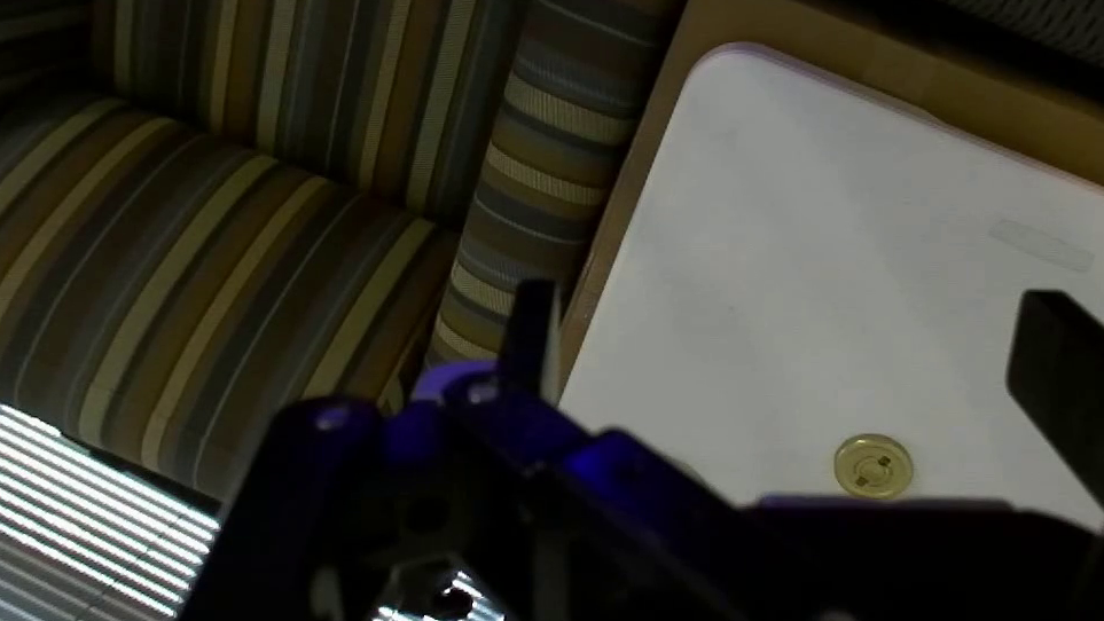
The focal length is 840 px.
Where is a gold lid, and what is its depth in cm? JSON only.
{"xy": [872, 460], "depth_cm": 74.9}
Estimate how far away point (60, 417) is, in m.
0.886
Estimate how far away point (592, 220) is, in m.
0.785
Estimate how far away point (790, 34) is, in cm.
66.4
